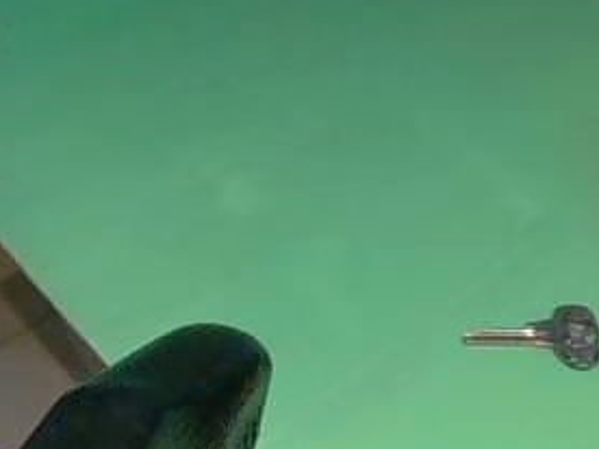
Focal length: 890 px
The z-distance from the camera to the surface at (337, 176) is 38.1 centimetres.
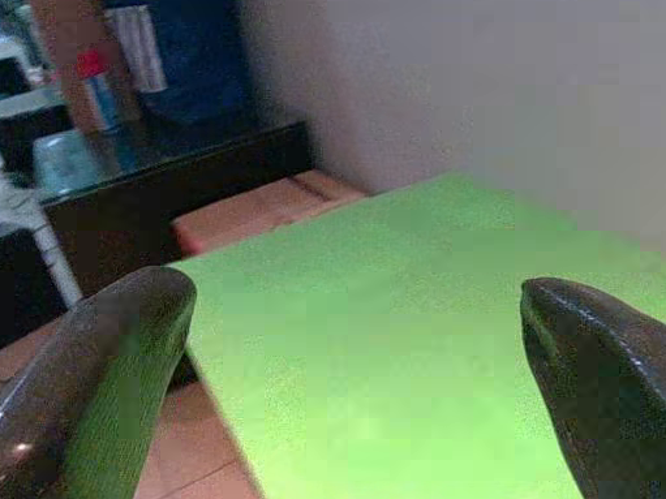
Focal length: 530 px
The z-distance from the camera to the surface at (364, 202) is 71.6 centimetres.
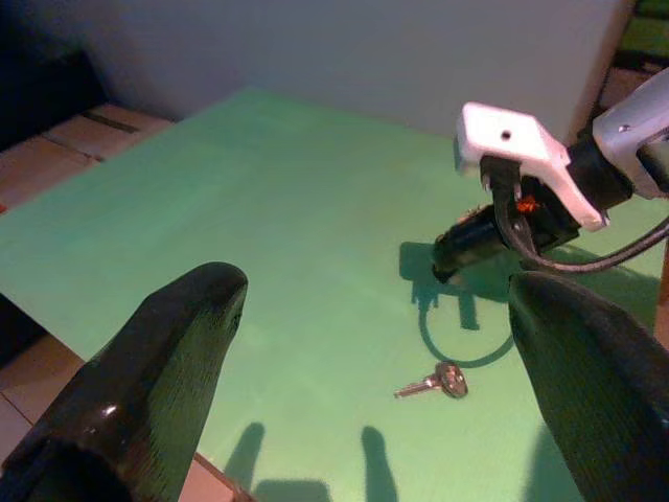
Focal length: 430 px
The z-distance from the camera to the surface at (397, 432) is 28.1 centimetres.
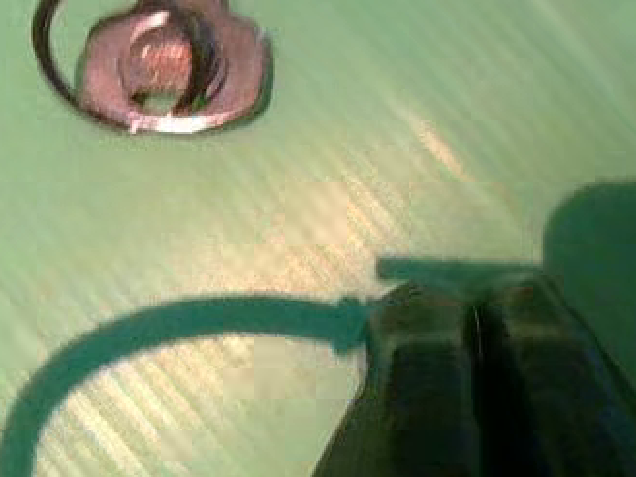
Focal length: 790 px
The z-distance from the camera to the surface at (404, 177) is 12.1 centimetres.
